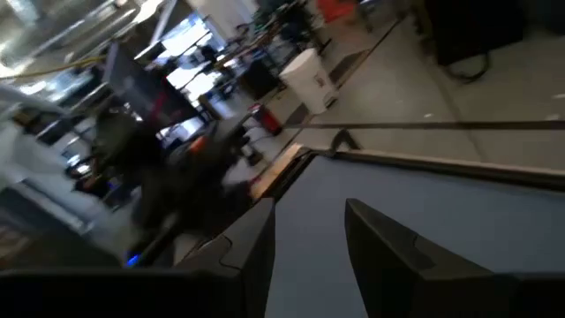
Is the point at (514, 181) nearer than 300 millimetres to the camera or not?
No
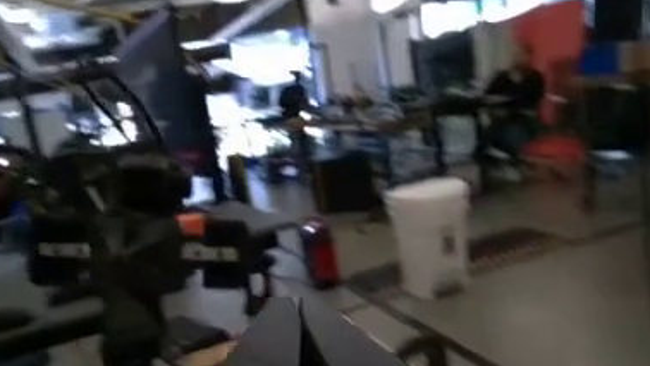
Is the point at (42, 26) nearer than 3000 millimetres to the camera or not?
No
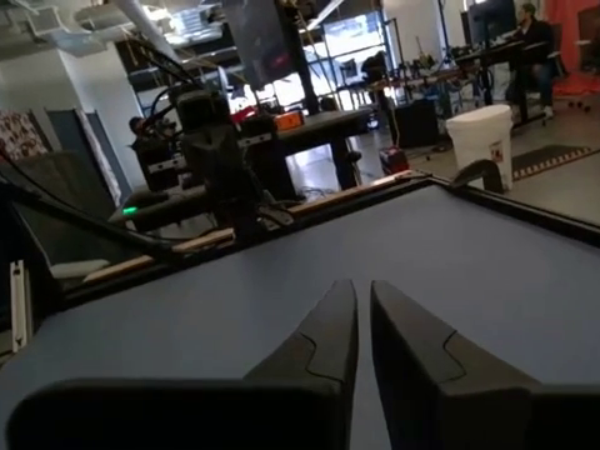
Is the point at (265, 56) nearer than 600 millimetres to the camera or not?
No
